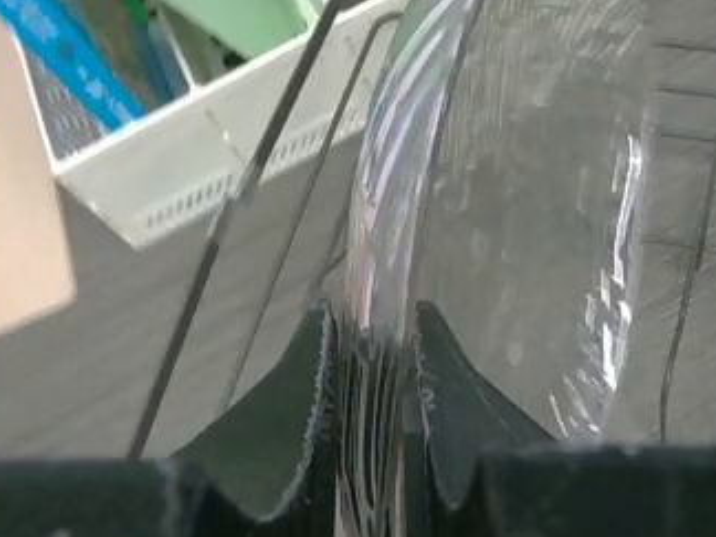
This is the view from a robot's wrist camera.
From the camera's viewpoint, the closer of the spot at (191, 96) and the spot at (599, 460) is the spot at (599, 460).
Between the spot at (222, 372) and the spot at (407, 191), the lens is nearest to the spot at (407, 191).
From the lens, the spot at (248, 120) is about 46.6 centimeters away.
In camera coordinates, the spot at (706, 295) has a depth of 41.1 centimeters.
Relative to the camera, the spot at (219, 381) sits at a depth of 46.4 centimeters.
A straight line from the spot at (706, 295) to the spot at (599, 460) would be 40.8 centimeters long.
